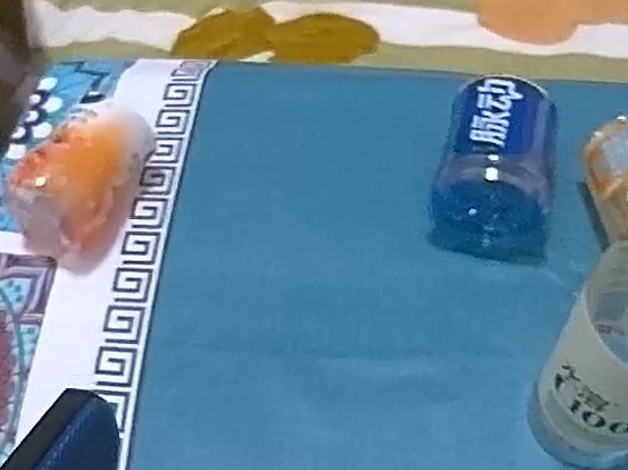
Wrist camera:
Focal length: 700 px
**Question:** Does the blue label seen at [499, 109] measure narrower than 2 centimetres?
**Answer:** No.

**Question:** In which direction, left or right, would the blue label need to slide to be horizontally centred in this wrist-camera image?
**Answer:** left

